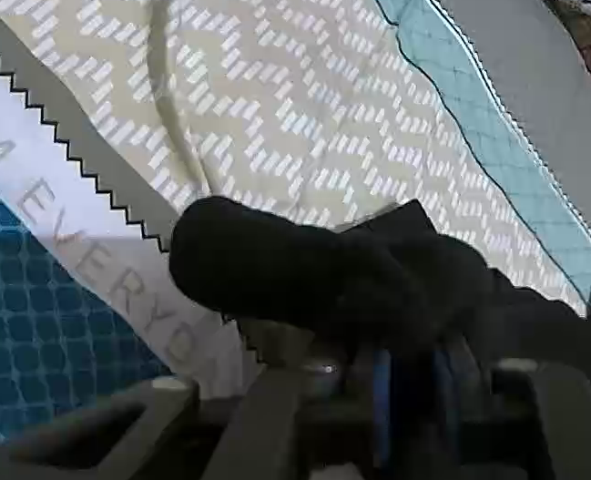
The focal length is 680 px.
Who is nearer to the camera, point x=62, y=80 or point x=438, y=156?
Comparing point x=62, y=80 and point x=438, y=156, the smaller distance from the camera belongs to point x=62, y=80.
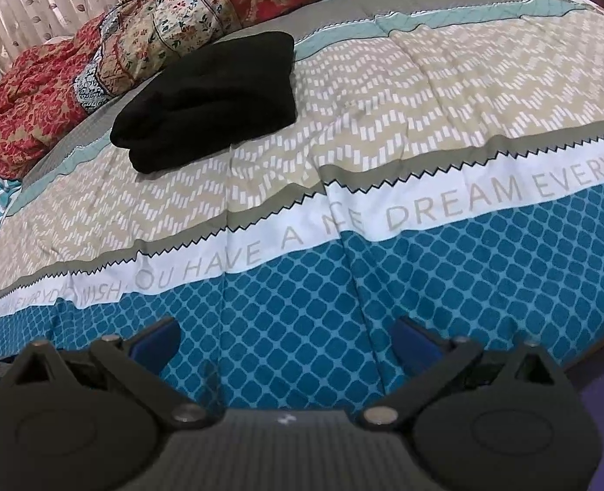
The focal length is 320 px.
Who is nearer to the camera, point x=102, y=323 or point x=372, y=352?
Comparing point x=102, y=323 and point x=372, y=352, the smaller distance from the camera belongs to point x=372, y=352.
